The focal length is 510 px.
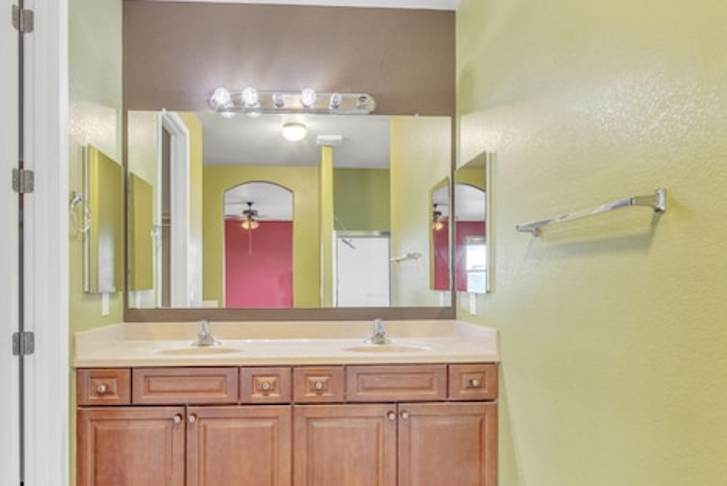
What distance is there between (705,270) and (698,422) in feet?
1.03

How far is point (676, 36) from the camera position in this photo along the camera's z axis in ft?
3.93

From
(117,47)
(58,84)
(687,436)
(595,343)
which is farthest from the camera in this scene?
(117,47)

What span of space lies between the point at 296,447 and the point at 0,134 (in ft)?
5.33

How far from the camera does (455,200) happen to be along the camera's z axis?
267cm

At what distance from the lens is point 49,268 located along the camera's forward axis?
1789mm

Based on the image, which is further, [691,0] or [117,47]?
[117,47]

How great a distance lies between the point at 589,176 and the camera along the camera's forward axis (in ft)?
4.98

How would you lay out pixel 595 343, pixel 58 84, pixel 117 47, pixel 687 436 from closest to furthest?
1. pixel 687 436
2. pixel 595 343
3. pixel 58 84
4. pixel 117 47

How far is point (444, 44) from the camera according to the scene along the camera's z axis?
2.78 meters

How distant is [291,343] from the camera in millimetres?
2467

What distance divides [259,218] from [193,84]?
749 millimetres

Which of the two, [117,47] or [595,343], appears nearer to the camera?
[595,343]

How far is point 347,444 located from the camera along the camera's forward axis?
81.7 inches

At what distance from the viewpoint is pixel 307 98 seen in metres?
2.58

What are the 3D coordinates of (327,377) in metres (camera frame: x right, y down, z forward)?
(-0.15, 0.56, 2.09)

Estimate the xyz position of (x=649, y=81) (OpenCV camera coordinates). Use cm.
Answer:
(66, -37, 128)

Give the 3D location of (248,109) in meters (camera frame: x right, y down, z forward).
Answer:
(-0.59, -0.67, 2.60)

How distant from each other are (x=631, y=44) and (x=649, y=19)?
0.07 meters

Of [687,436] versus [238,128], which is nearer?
[687,436]

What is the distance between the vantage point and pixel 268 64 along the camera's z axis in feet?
8.72

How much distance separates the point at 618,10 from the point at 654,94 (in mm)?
296

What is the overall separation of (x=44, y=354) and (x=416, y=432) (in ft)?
4.85
